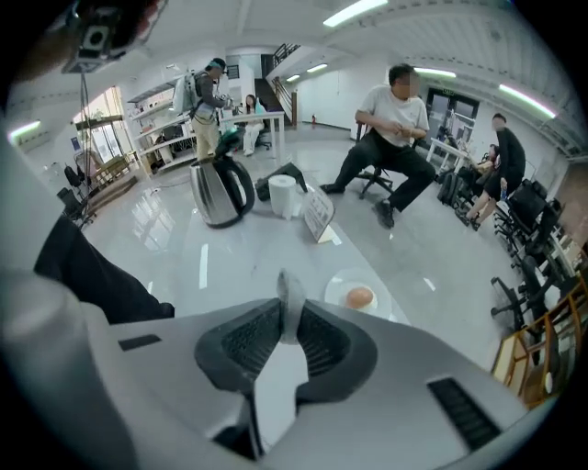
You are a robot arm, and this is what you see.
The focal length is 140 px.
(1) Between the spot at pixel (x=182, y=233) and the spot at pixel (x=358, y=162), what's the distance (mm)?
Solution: 1726 mm
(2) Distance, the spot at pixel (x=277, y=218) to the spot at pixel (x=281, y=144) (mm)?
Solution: 1772 mm
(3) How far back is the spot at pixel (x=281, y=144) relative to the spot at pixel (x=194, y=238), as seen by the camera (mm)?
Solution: 1368 mm
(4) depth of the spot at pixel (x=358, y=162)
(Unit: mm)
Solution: 1105 mm
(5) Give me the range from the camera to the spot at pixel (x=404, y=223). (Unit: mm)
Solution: 1125 mm
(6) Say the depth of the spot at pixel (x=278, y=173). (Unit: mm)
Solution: 545 mm
